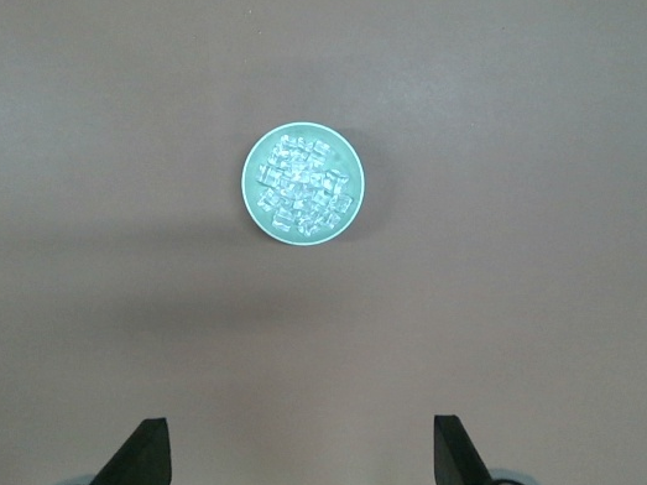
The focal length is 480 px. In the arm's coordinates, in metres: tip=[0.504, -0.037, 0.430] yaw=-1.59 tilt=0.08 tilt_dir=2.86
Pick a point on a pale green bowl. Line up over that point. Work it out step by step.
Pale green bowl: at (343, 158)
Where the gripper would land: (327, 240)
Offset right in the picture ≈ 0.019 m
Offset up in the picture ≈ 0.089 m
Picture right, in the arm's axes = (cos(yaw), sin(yaw)) = (cos(-1.59), sin(-1.59)) = (-0.019, -1.000)
Picture up, in the arm's axes = (-sin(yaw), cos(yaw)) = (1.000, -0.019)
Move = offset right · picture right + offset up · picture up = 0.019 · (-0.019, -1.000) + 0.089 · (1.000, -0.019) = (0.089, -0.021) m
Goal = tip + move = (0.504, -0.037) + (0.089, -0.021) = (0.593, -0.058) m
Distance to move = √(0.089² + (-0.021)²) = 0.091 m
Lined up already (within 0.02 m)? 0.091 ≥ 0.02, so no
